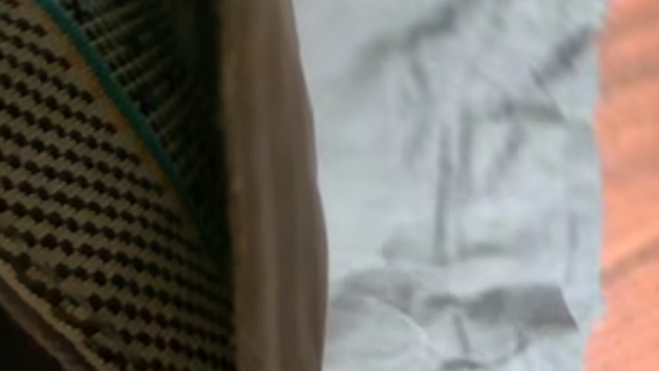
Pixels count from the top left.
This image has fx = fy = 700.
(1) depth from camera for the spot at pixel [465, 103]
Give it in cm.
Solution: Seen from the camera, the spot at pixel [465, 103] lies at a depth of 32.1 centimeters.
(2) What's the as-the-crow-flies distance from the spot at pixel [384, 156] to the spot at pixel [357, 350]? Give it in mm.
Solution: The distance from the spot at pixel [384, 156] to the spot at pixel [357, 350] is 97 millimeters.
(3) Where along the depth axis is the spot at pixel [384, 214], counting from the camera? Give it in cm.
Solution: The camera sees the spot at pixel [384, 214] at a depth of 32.7 centimeters.
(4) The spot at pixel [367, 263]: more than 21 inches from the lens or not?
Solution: No.
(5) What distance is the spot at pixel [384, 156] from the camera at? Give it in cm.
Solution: In camera coordinates, the spot at pixel [384, 156] has a depth of 31.9 centimeters.
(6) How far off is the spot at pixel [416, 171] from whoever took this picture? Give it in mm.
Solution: The spot at pixel [416, 171] has a depth from the camera of 325 millimeters.
